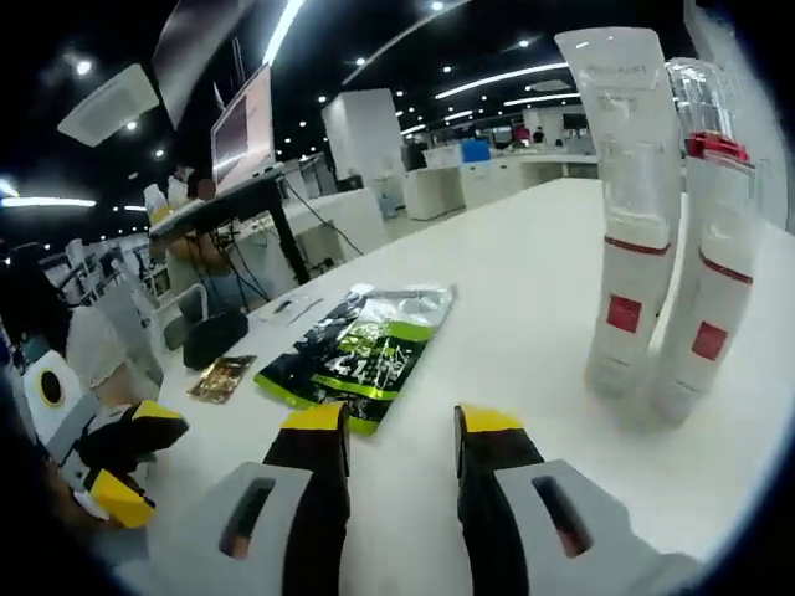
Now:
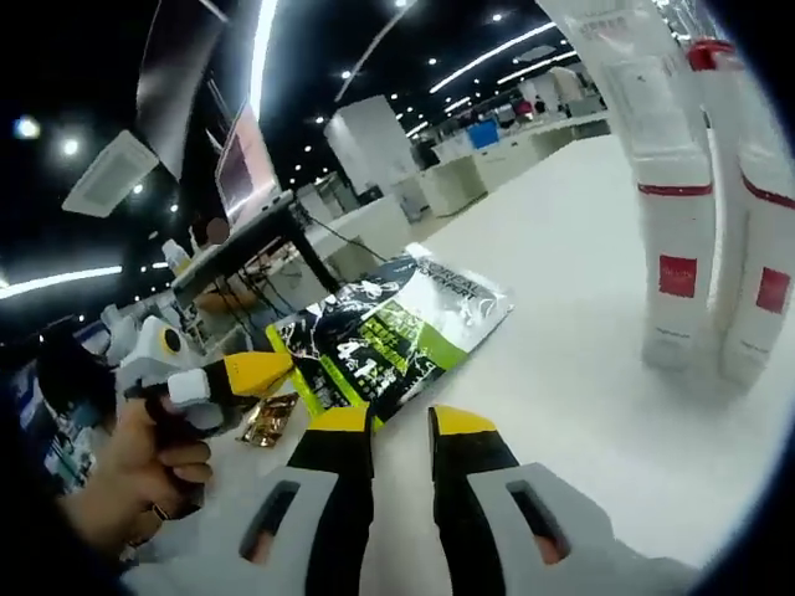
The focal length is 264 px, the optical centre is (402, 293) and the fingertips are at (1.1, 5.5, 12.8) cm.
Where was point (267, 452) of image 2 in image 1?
[217, 408]
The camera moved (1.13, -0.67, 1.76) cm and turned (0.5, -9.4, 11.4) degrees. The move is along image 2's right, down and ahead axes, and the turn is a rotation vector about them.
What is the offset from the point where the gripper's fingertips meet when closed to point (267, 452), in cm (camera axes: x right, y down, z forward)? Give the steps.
In image 1: (217, 408)
Lens distortion: too large to triangulate
Depth: about 17.3 cm
Right of the camera: about -11.5 cm
Down from the camera: about 13.6 cm
Offset = (right, down, depth) - fingertips = (-11.5, 13.6, 17.3) - (1.1, 5.5, 12.8) = (-12.6, 8.1, 4.5) cm
Is that point where the fingertips would close? no
